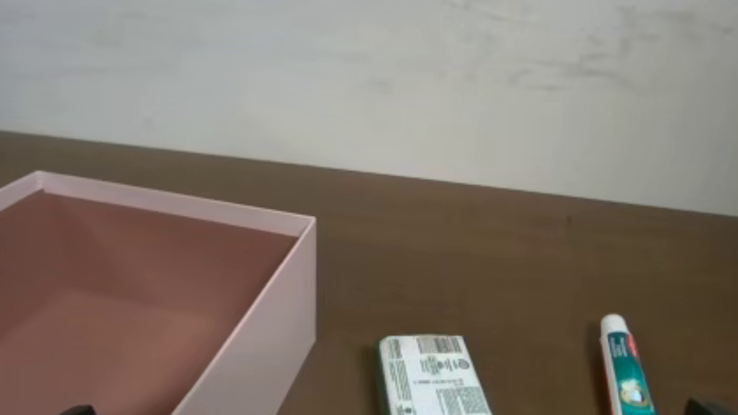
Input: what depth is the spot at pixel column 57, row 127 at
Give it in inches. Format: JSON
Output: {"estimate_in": 27.0}
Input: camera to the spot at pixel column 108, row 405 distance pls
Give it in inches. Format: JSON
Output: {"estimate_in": 12.5}
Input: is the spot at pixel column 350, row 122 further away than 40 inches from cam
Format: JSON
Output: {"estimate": false}
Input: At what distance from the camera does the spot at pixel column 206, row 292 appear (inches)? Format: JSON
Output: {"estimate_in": 15.3}
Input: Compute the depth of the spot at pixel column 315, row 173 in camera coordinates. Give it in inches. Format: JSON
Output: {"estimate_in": 25.1}
